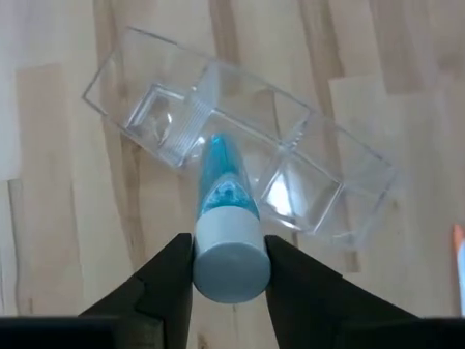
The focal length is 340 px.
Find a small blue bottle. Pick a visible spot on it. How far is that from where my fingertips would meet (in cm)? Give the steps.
Where the fingertips would meet: at (227, 248), depth ≈ 11.0 cm
Small blue bottle: at (231, 262), depth ≈ 9.1 cm
Ahead = object depth - fingertip depth = 9.1 - 11.0 = -1.9 cm
Right of the fingertips ≈ -0.1 cm
Down from the fingertips ≈ 0.1 cm
Total distance = sqrt(ahead^2 + right^2 + down^2) = sqrt((-1.9)^2 + (-0.1)^2 + 0.1^2) = 1.9 cm
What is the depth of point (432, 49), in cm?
26.7
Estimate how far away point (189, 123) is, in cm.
27.6
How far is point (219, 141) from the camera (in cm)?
16.3
